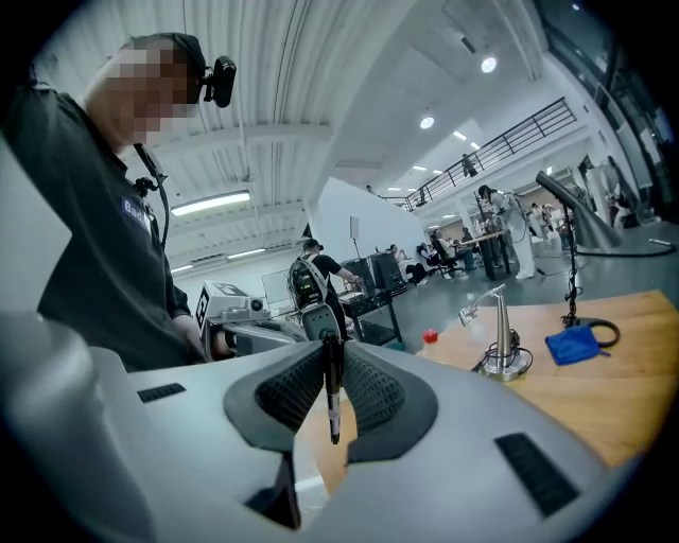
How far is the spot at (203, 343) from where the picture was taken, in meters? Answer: 0.170 meters
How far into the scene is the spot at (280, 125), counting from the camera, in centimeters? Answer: 132.8 centimeters
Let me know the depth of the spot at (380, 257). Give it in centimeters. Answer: 343.4 centimeters
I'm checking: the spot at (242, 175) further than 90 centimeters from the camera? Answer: Yes
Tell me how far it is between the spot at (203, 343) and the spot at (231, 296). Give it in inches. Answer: 3.1 inches
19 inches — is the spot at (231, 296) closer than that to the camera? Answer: Yes
